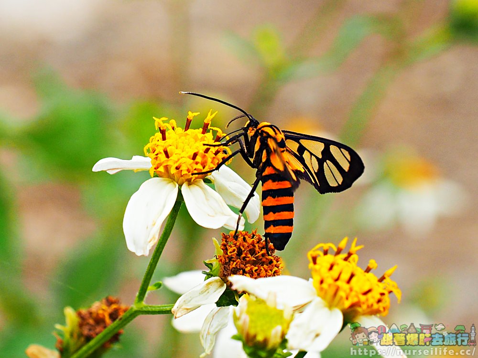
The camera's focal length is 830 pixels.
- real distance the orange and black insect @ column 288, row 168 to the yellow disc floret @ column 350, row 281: 1.6 centimetres
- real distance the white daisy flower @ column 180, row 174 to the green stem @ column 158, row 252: 1.2 centimetres
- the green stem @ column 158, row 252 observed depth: 9.5 centimetres
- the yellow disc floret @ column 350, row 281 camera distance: 9.8 centimetres
